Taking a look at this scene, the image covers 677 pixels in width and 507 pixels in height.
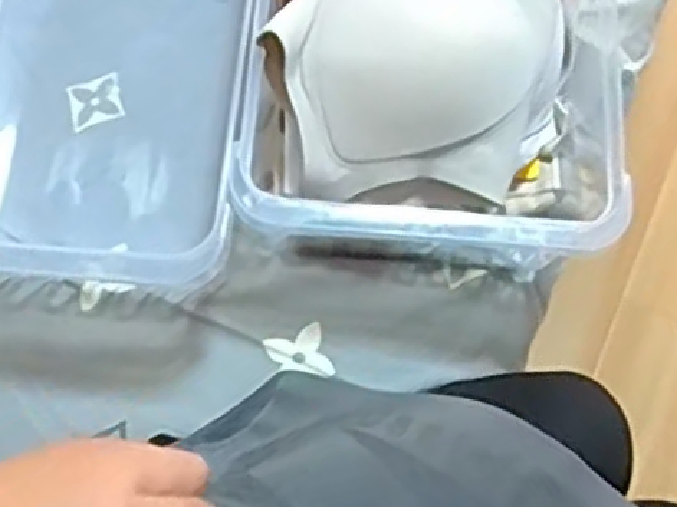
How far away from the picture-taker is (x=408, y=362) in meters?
0.619

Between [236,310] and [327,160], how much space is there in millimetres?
126

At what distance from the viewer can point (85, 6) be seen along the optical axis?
69.5 cm

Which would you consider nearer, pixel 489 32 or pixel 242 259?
pixel 489 32

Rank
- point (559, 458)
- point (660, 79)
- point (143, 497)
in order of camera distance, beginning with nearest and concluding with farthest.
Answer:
point (143, 497) → point (559, 458) → point (660, 79)

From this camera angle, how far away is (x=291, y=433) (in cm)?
56.7

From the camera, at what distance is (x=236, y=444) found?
1.828 ft

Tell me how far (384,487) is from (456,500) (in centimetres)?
3.9

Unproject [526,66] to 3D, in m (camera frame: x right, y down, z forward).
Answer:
(0.114, -0.113, 0.564)

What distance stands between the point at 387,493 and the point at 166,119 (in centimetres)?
30.9

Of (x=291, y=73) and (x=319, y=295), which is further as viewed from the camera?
(x=319, y=295)

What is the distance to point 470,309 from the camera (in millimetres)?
642

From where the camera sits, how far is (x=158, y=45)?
68.6cm

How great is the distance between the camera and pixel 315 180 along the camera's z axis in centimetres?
56.2

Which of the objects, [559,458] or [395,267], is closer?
[559,458]

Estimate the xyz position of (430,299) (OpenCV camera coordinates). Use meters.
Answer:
(0.061, 0.030, 0.632)

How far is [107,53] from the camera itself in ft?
2.247

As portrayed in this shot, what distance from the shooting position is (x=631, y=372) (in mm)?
1084

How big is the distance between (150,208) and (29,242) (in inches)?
3.19

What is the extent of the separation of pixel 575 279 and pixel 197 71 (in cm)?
62.1

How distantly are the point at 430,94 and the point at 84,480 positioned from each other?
0.928 ft

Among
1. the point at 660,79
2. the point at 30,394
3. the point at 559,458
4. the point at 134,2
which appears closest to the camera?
the point at 559,458

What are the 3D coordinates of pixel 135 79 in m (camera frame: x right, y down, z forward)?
(-0.144, -0.124, 0.678)
